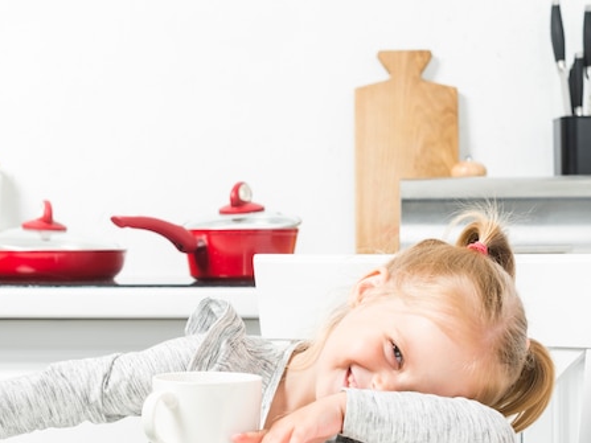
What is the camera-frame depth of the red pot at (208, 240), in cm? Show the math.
Edge pixels: (111, 218), (299, 226)
Physical span across the view ≈ 30.3 cm
Span in pixels = √((299 − 111)² + (226 − 218)²) = 188 px
Focal length ≈ 1140 px
Distance = focal length × physical span ÷ span in pixels = 1140 × 30.3 ÷ 188 = 183.7 cm
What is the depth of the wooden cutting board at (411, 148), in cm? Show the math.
Edge pixels: (394, 49), (394, 252)
Physical span across the view ≈ 38.5 cm
Span in pixels = 252 − 49 = 203 px
Distance = focal length × physical span ÷ span in pixels = 1140 × 38.5 ÷ 203 = 216.2 cm
